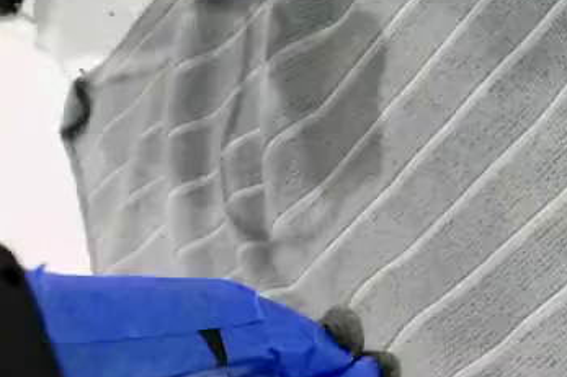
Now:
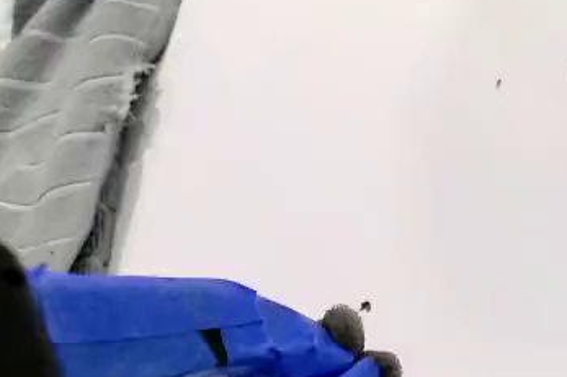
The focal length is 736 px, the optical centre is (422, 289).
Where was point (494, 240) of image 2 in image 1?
out of view
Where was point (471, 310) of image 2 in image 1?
out of view
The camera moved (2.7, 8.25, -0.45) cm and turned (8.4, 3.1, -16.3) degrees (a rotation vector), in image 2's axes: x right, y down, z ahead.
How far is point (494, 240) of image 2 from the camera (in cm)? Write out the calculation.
In image 1: out of view, so can't triangulate
Depth by eye ≈ 19.9 cm
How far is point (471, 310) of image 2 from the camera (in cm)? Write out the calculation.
In image 1: out of view, so can't triangulate
Depth by eye ≈ 19.4 cm
